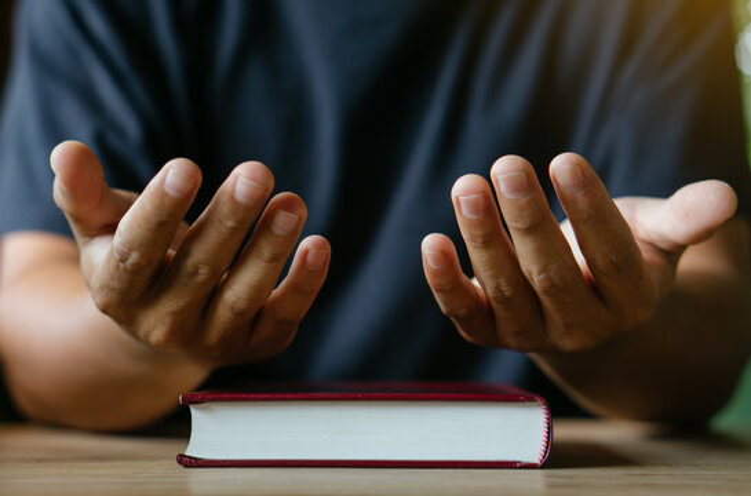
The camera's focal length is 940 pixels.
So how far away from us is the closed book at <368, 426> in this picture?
14.6 in, roughly.
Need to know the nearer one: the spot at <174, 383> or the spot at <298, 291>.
The closer one is the spot at <298, 291>.
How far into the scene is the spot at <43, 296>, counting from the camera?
About 21.3 in.
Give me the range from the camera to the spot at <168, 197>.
Somewhere near 14.5 in.
